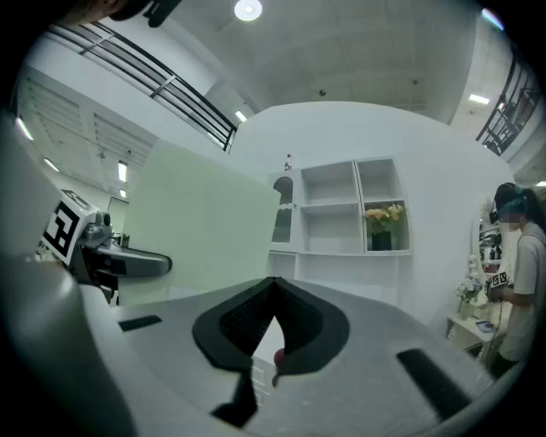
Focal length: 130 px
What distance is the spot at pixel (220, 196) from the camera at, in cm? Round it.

Approximately 19cm

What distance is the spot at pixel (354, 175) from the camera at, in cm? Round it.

Approximately 77cm

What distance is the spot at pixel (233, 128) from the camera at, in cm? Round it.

Approximately 245cm

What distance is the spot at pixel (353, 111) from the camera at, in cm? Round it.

Approximately 115cm

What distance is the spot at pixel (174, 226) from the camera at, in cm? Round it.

Approximately 15cm

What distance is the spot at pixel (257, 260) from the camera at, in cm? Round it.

Approximately 22cm

